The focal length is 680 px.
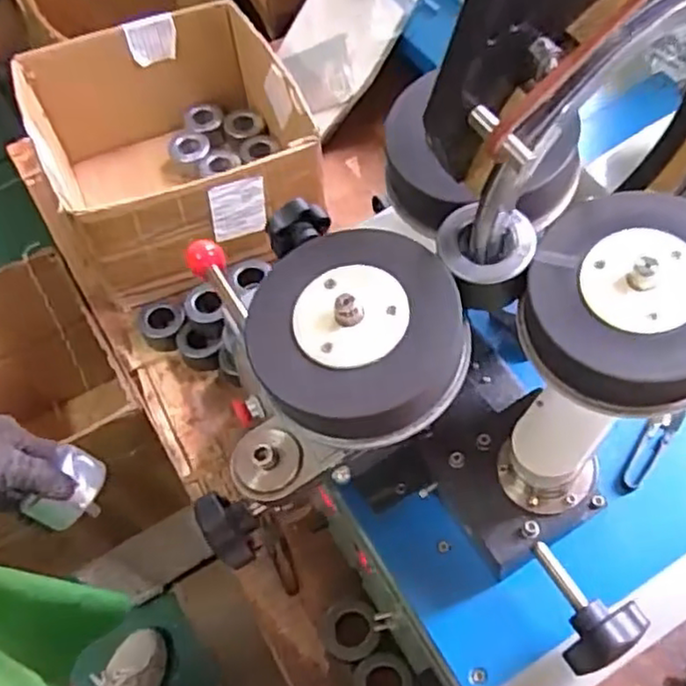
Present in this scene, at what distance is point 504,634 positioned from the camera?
50.7cm

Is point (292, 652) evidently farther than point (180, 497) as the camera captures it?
No

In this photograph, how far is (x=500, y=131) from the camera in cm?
36.4

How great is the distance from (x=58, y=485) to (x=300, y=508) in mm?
310

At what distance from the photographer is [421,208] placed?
478mm

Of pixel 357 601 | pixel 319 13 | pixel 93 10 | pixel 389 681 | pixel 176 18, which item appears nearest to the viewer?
pixel 389 681

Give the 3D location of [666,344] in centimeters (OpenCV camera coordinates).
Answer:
(18.5, 0.2, 37.4)

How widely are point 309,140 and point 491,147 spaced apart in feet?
1.718

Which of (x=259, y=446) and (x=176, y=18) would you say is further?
(x=176, y=18)

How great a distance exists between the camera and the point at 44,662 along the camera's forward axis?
759 mm

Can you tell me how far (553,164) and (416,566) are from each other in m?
0.331

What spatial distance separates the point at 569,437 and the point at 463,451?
0.094 metres

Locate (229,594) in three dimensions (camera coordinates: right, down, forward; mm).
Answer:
(-222, 503, 1327)

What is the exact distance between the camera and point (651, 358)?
0.373m

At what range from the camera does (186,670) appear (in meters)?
1.236

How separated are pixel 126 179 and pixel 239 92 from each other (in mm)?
222

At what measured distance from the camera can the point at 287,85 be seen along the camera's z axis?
93.5cm

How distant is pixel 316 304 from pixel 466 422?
179mm

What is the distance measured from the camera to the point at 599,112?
29.49 inches

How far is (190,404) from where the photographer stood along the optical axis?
88.1 centimetres

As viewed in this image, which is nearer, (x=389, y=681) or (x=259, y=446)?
(x=259, y=446)

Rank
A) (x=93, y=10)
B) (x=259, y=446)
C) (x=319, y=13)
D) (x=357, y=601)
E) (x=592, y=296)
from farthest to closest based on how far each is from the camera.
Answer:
1. (x=93, y=10)
2. (x=319, y=13)
3. (x=357, y=601)
4. (x=259, y=446)
5. (x=592, y=296)

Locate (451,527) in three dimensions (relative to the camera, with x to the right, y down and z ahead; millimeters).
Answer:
(93, 157, 555)
